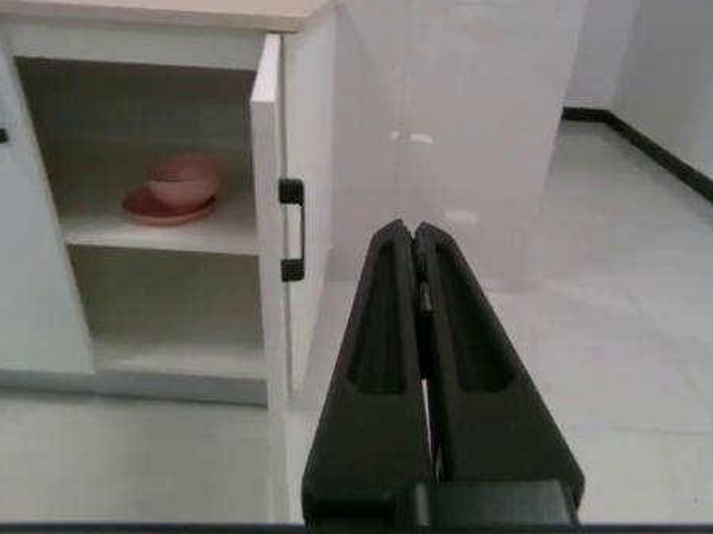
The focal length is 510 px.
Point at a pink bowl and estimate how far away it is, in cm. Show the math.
Location: (176, 184)
Opposite edges: (150, 192), (219, 169)
Apparent span = √((219 − 150)² + (192 − 169)²) = 73 px
Real span ≈ 13.0 cm
Depth = focal length × real span ÷ apparent span = 510 × 13.0 ÷ 73 = 90.8 cm
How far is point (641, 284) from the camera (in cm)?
151.4
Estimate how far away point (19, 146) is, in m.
0.762
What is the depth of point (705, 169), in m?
2.194
